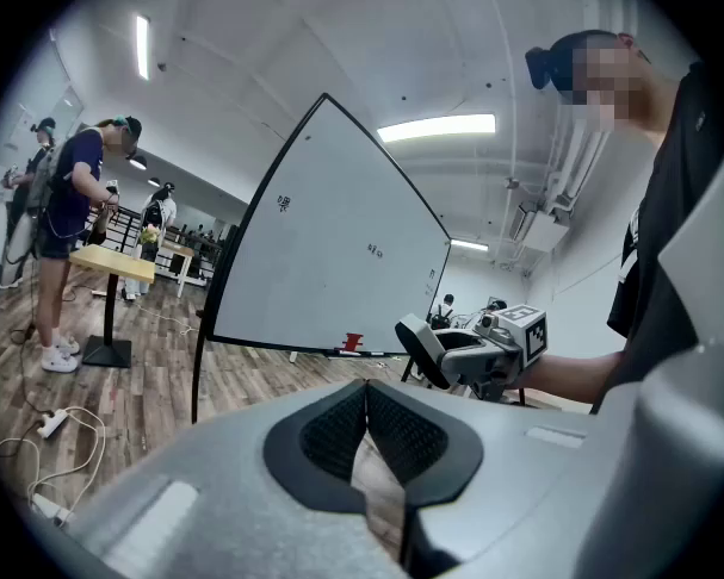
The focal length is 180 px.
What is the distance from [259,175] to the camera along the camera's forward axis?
3517 mm

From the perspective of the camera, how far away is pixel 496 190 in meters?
2.234

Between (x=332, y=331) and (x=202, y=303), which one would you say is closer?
(x=332, y=331)

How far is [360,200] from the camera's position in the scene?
714 millimetres

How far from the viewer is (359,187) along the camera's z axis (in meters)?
0.695

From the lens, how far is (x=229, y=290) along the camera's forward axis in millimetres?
471

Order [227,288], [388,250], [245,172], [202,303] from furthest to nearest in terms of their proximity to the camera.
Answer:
[245,172] → [202,303] → [388,250] → [227,288]

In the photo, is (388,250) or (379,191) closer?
(379,191)

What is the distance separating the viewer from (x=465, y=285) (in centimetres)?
423.8

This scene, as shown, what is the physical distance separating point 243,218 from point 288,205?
0.146 metres

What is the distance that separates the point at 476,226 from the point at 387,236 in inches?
146.44

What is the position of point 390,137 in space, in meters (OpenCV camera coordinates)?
(0.316, -1.739, 1.691)

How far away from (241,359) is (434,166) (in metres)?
3.817

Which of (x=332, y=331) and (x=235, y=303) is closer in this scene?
(x=235, y=303)

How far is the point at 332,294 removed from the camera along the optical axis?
0.721m

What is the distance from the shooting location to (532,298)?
3452 mm

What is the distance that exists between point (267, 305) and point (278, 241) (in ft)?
0.702

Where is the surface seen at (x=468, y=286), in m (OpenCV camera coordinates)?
(2.720, -0.086, 4.210)

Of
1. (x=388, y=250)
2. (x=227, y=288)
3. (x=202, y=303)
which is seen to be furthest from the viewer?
(x=202, y=303)

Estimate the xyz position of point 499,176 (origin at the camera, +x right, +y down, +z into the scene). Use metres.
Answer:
(1.976, -1.656, 1.981)

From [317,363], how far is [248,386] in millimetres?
1158

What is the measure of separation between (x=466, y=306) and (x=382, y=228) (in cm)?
422.4

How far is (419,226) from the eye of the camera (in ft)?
3.323
